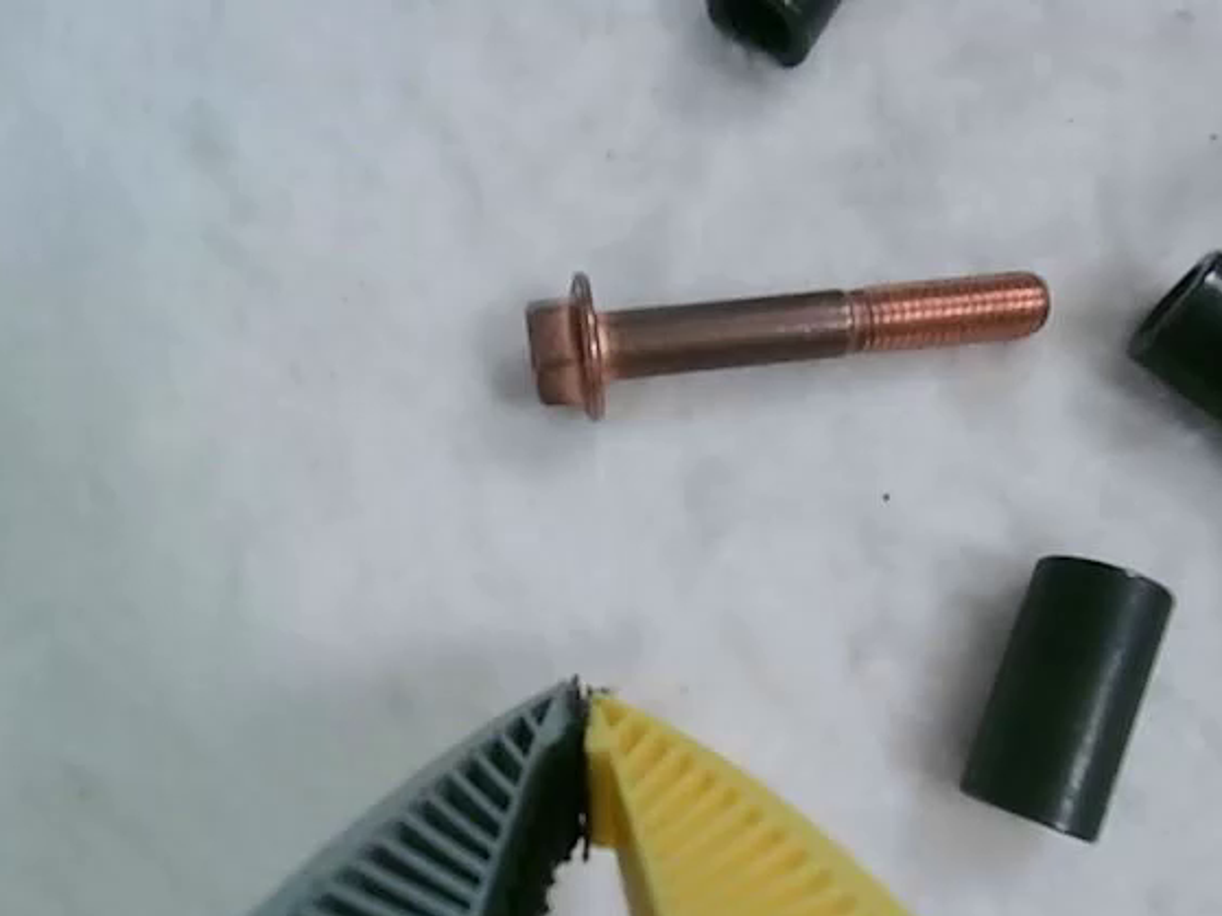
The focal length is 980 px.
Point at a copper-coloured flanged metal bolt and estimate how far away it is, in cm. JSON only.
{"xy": [788, 333], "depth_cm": 13.8}
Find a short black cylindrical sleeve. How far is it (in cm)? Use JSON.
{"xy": [1072, 691], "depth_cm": 12.5}
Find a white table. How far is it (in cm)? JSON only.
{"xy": [210, 438], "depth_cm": 15.0}
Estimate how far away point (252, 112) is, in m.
0.159
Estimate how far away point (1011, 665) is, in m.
0.132
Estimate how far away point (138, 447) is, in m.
0.150
